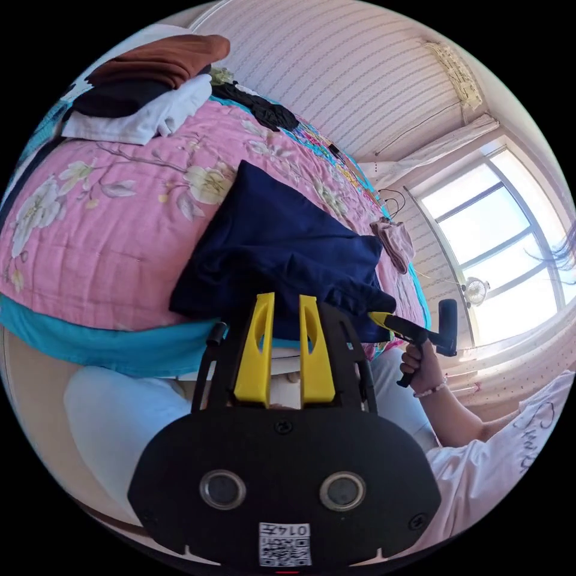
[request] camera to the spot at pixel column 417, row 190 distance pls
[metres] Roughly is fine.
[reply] ~1.64 m
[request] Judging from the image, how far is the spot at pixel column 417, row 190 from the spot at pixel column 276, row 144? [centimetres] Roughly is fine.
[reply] ~229 cm
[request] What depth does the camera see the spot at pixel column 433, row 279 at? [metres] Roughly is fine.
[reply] ~1.44 m
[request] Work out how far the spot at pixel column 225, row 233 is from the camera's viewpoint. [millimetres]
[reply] ~207 mm
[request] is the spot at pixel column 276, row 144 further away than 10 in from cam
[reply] Yep
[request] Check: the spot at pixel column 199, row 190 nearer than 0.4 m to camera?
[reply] Yep
